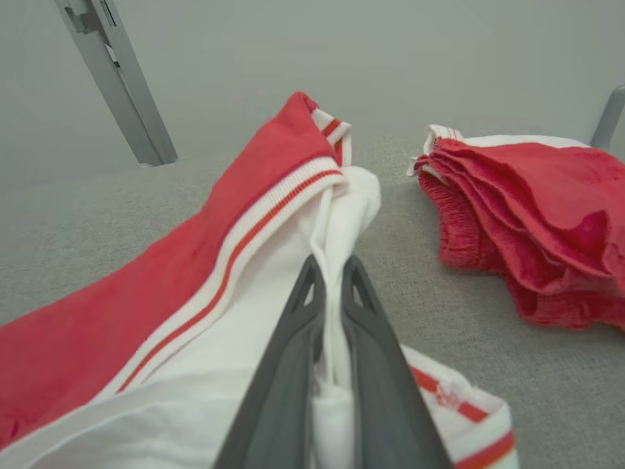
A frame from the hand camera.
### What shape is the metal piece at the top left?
Long, straight and narrow

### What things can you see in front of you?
I can see a red and white striped-trim garment held in my dark gripper, a crumpled red fabric bundle, a grey surface and a metal bar.

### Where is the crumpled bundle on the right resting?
It is resting on the grey surface.

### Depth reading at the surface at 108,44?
52.7 centimeters

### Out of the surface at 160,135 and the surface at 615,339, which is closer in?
The surface at 615,339

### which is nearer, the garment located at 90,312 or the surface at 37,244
The garment located at 90,312

